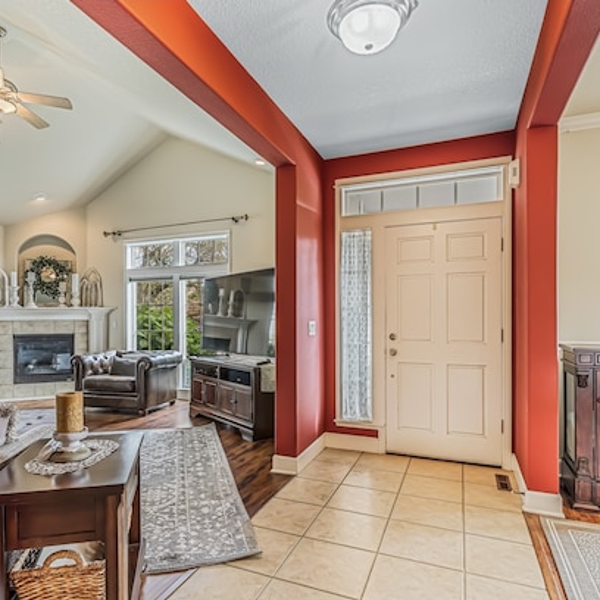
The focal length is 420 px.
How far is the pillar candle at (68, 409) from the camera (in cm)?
172.8
